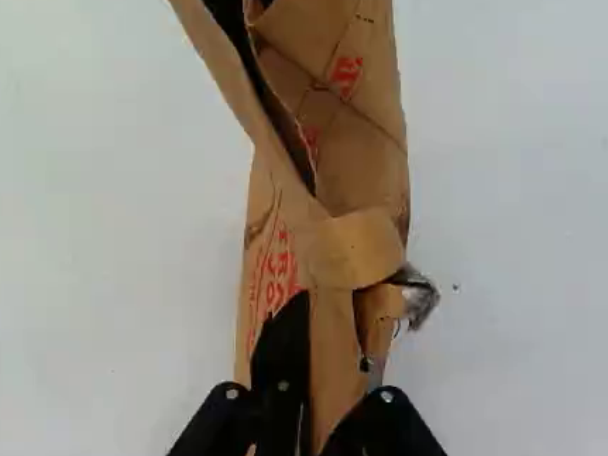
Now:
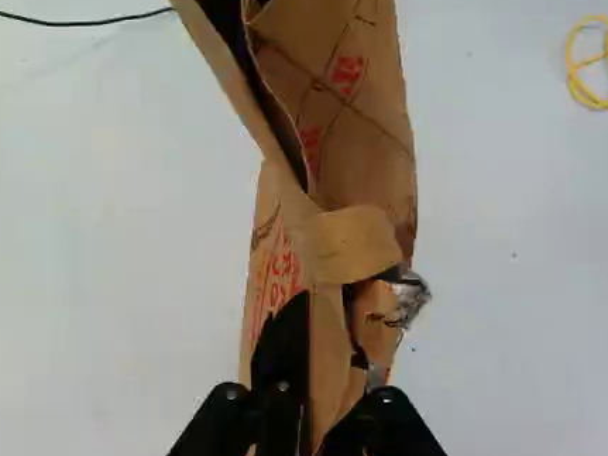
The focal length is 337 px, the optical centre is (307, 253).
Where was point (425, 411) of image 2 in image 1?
[463, 363]
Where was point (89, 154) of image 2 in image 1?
out of view
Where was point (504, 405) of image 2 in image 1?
[566, 356]
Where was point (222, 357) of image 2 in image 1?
[194, 297]
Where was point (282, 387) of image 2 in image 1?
on the gripper
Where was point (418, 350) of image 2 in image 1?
[461, 287]
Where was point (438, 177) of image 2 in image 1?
[513, 27]
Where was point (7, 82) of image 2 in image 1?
out of view
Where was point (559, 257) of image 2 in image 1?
out of view
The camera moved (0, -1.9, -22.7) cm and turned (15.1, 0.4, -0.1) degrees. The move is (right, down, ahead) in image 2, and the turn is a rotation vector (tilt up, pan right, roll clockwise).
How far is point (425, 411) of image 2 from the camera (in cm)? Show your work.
Match in image 1: (463, 363)
Lens distortion: small
Corrected for the turn = (463, 363) rotated by (-15.1, -0.4, 0.1) degrees = (481, 473)
Parallax in y = 473 - 411 = 62 px
Pixels from centre = 473 - 253 = 220 px
Depth = (focal length * move down - pixels from centre * move ahead) / parallax = (337 * (-1.9) - 220 * (-22.7)) / 62 = (-640.3 - (-4994)) / 62 = 4353.7 / 62 = 70.2 cm
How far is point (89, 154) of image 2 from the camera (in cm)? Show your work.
Match in image 1: out of view, so can't triangulate
Estimated depth ≈ 81.4 cm
